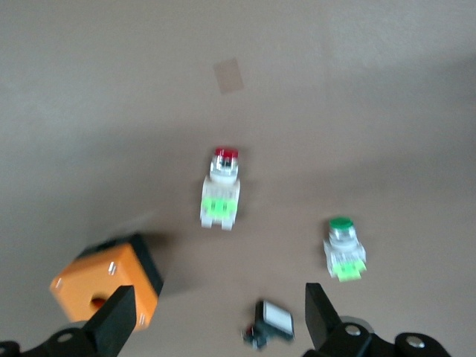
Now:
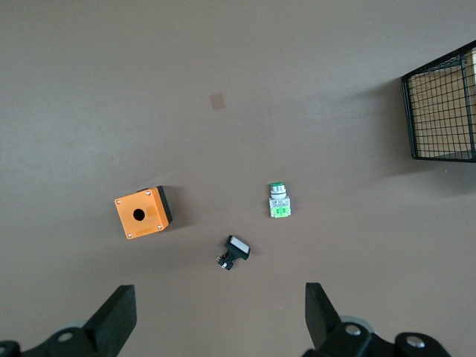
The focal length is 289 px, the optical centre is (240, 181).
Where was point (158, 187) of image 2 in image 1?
[134, 241]
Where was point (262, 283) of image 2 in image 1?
out of view
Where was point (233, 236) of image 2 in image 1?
[266, 302]
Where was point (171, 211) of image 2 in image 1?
[161, 269]
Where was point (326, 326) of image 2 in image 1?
on the gripper
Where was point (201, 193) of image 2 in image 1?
[209, 239]
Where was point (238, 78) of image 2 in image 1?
[268, 27]
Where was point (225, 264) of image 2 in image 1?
[255, 343]
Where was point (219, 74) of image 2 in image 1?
[230, 20]
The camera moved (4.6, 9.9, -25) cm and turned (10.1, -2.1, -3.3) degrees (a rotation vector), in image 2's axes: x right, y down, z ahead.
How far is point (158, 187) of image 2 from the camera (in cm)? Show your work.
Match in image 1: (134, 241)
Lens distortion: small
Corrected for the turn = (134, 241) rotated by (-10.1, 2.1, 3.3) degrees = (136, 289)
Shift in y = 289 - 187 = 102 px
Pixels from centre = 289 - 181 = 108 px
Depth = (focal length · move down - pixels from centre · move ahead) / shift = (289 · 9.9 - 108 · (-25)) / 102 = (2861.1 - (-2700)) / 102 = 5561.1 / 102 = 54.5 cm
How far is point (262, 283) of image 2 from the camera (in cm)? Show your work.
Match in image 1: out of view, so can't triangulate
Depth ≈ 58.5 cm
